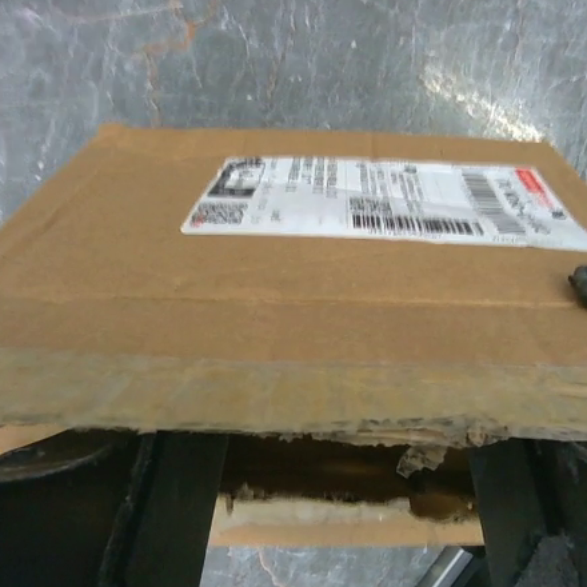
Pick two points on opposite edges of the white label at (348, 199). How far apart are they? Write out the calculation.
True size ~ 12.2 cm
Endpoints: (204, 193), (564, 209)
Apparent size = sqrt((564 - 204)**2 + (209 - 193)**2) = 360 px
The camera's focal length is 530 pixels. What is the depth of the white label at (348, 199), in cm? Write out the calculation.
Distance from the camera = focal length * true size / apparent size = 530 * 12.2 / 360 = 18.0 cm
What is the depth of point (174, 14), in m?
0.27
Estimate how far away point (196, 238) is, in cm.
14.6
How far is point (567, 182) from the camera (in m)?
0.20
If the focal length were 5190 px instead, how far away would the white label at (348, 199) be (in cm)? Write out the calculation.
Distance from the camera = focal length * true size / apparent size = 5190 * 12.2 / 360 = 175.9 cm
